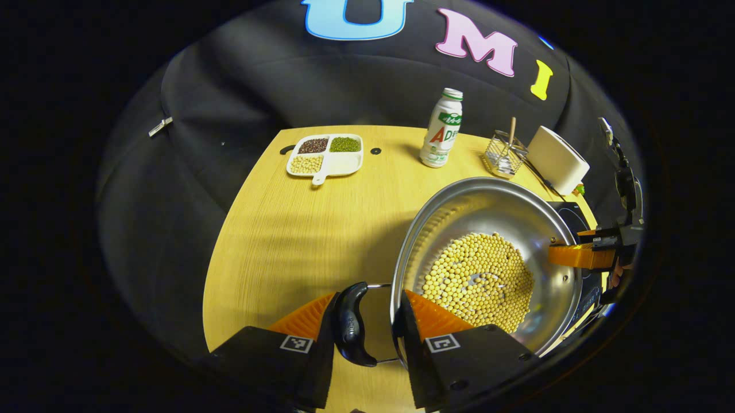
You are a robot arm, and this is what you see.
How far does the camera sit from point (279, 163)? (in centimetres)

36.9cm

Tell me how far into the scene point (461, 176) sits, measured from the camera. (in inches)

14.3in

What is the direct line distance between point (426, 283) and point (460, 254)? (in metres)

0.063m

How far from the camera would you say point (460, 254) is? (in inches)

8.0in

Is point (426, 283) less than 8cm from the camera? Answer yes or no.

No

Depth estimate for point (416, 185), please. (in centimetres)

33.7cm

